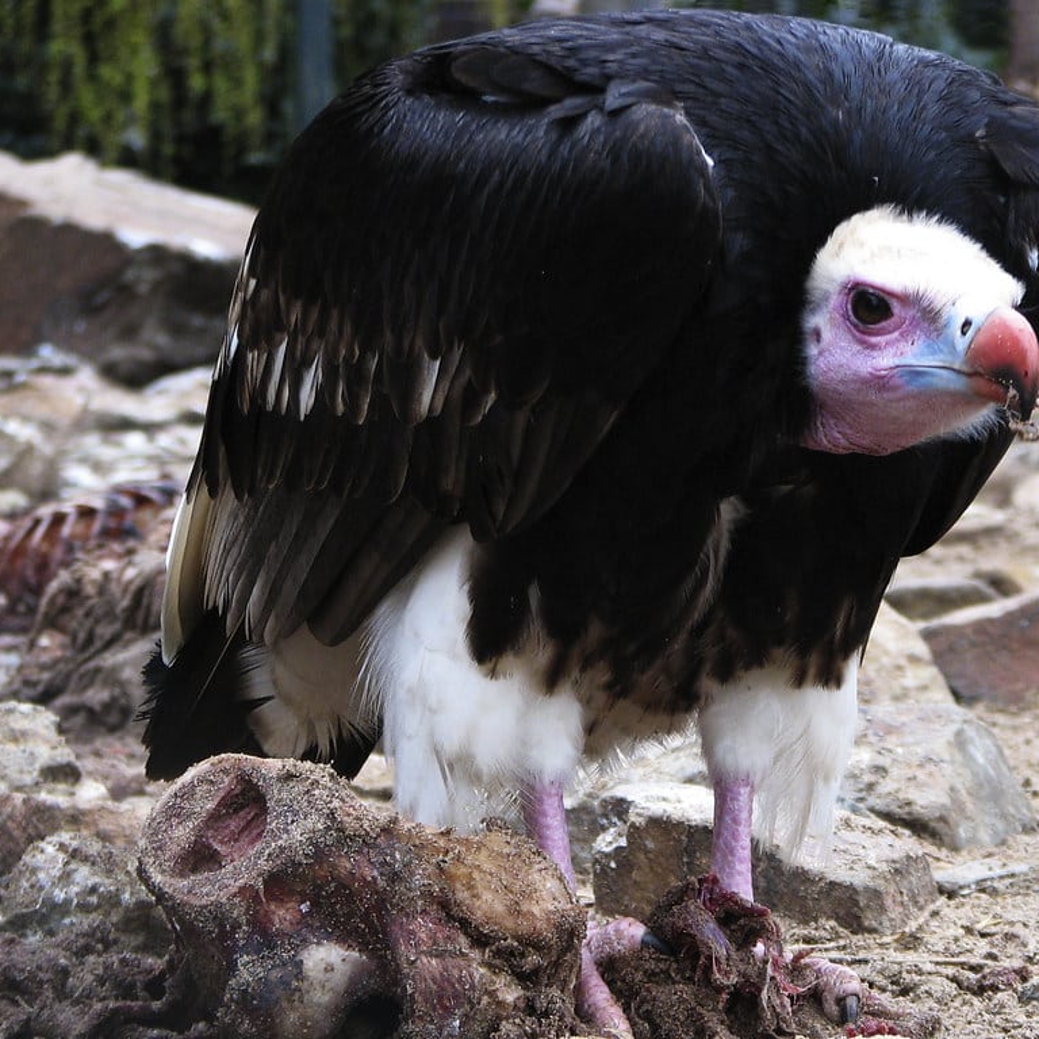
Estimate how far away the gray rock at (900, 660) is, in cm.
474.2
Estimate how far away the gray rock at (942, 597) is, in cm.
588.3
